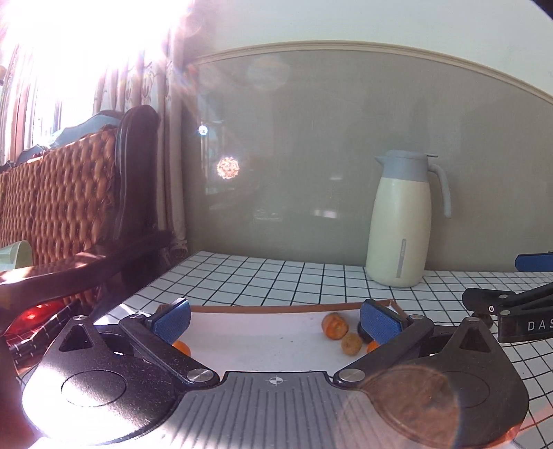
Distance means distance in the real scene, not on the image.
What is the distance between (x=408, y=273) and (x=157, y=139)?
68.2 cm

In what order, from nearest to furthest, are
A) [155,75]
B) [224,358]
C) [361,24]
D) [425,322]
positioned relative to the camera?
[425,322] → [224,358] → [361,24] → [155,75]

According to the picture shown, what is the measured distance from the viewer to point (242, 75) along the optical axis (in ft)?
1.883

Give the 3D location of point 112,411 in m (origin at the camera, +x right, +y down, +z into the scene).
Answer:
(-0.037, 0.039, 0.039)

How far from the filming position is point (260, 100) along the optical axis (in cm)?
58.3

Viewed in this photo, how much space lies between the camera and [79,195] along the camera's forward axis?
52.9 cm

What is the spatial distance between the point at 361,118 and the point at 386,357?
59.5 cm

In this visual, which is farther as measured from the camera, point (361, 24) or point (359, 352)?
point (361, 24)

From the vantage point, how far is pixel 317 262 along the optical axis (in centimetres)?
64.7

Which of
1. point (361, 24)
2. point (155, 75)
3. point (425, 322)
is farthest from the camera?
point (155, 75)

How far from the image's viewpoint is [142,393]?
1.89 inches

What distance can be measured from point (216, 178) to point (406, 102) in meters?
0.524

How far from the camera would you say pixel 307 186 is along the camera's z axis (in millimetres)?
610

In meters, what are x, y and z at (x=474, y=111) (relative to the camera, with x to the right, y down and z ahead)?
(0.508, -0.326, 0.456)

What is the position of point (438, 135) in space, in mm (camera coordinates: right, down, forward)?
(394, -251, 502)

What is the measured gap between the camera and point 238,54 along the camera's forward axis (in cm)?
55.8

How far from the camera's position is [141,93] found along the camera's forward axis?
0.576 metres

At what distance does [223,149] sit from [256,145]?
9.2cm

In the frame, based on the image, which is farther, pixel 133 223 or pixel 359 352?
pixel 133 223

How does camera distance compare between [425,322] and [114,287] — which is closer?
[425,322]

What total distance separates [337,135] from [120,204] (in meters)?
0.538

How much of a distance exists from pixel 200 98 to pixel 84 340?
27.47 inches

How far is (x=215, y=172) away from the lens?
654 mm
